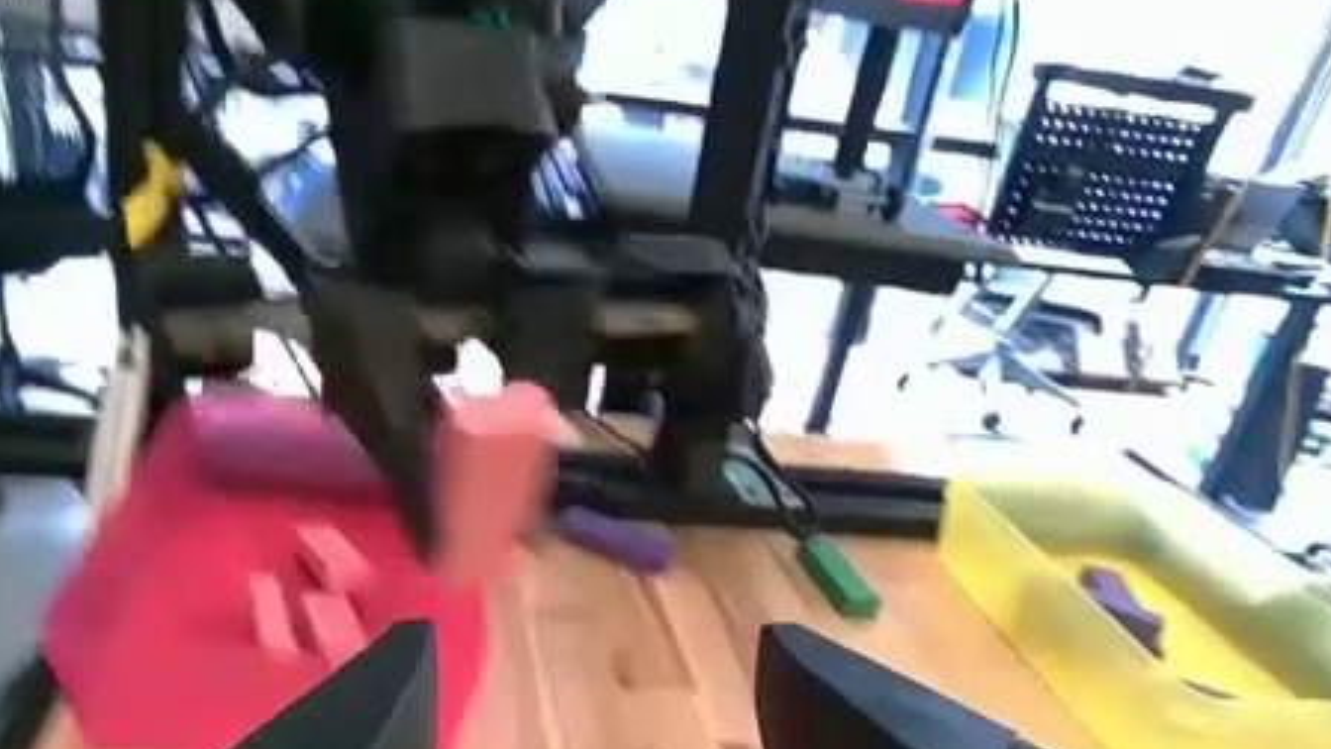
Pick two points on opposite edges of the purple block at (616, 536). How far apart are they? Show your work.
Physical size ≈ 8.0 cm
Opposite edges: (561, 513), (673, 561)
Size in the image = √((673 - 561)² + (561 - 513)²) = 122 px
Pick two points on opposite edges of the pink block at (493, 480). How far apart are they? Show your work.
Physical size ≈ 5.2 cm
Opposite edges: (483, 581), (502, 392)
Size in the image = √((502 - 483)² + (581 - 392)²) = 190 px
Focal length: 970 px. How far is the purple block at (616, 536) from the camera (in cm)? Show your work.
Depth = focal length · physical size / size in the image = 970 · 8.0 / 122 = 63.6 cm
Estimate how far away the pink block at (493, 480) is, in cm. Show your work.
Depth = focal length · physical size / size in the image = 970 · 5.2 / 190 = 26.5 cm
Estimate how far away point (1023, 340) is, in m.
3.544
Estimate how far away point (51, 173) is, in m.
2.307
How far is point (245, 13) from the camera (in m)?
0.287
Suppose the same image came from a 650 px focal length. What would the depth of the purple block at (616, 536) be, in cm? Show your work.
Depth = focal length · physical size / size in the image = 650 · 8.0 / 122 = 42.6 cm
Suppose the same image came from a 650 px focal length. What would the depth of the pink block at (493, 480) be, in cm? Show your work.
Depth = focal length · physical size / size in the image = 650 · 5.2 / 190 = 17.8 cm
